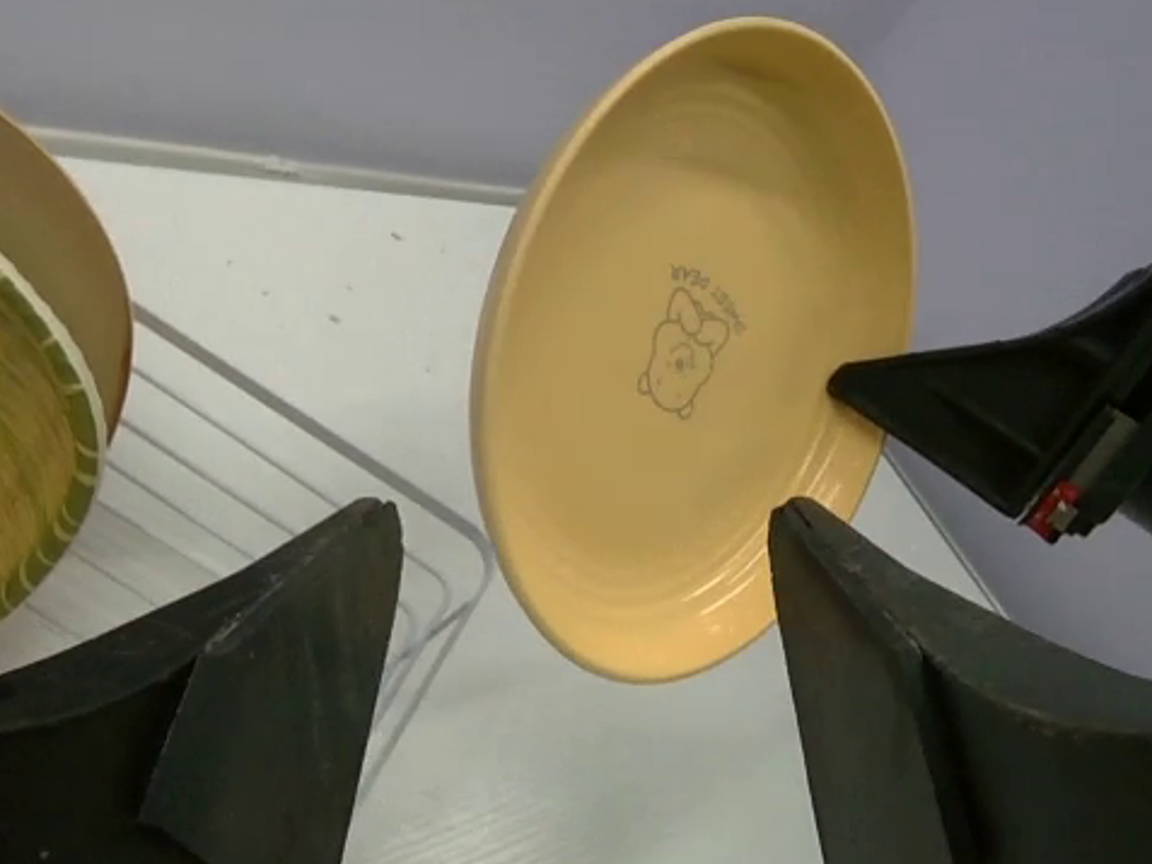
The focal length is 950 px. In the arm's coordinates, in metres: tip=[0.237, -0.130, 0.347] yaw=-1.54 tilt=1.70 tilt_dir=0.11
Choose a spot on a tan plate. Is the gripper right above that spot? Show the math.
Tan plate: at (706, 249)
Going straight down, the gripper lands: below the image
Gap right in the image ≈ 0.055 m
Gap up in the image ≈ 0.153 m
Image right, in the arm's axes = (cos(yaw), sin(yaw)) = (cos(-1.54), sin(-1.54)) = (0.031, -1.000)
Image up, in the arm's axes = (-sin(yaw), cos(yaw)) = (1.000, 0.031)
Move = gap right × image right + gap up × image up = 0.055 × (0.031, -1.000) + 0.153 × (1.000, 0.031) = (0.155, -0.050) m
Goal = tip + move = (0.237, -0.130) + (0.155, -0.050) = (0.392, -0.180) m
Distance to move = √(0.155² + (-0.050)²) = 0.163 m
Lined up (within 0.02 m)? 0.163 ≥ 0.02, so no
